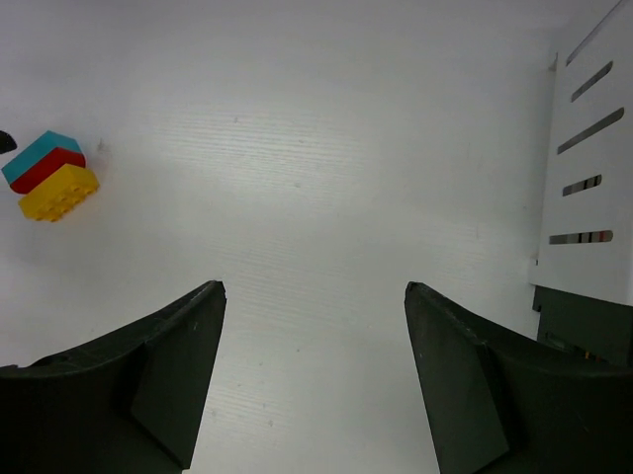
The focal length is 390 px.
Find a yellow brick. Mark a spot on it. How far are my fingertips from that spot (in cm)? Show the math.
Where the fingertips would meet: pixel (313, 290), depth ≈ 14.9 cm
Yellow brick: pixel (55, 197), depth ≈ 35.3 cm
Ahead = object depth − fingertip depth = 35.3 − 14.9 = 20.4 cm
Right of the fingertips ≈ -23.6 cm
Down from the fingertips ≈ -5.6 cm
Distance = √(ahead² + right² + down²) = √(20.4² + (-23.6)² + (-5.6)²) = 31.7 cm
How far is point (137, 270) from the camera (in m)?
0.364
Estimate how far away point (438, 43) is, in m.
0.318
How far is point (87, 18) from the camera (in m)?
0.389
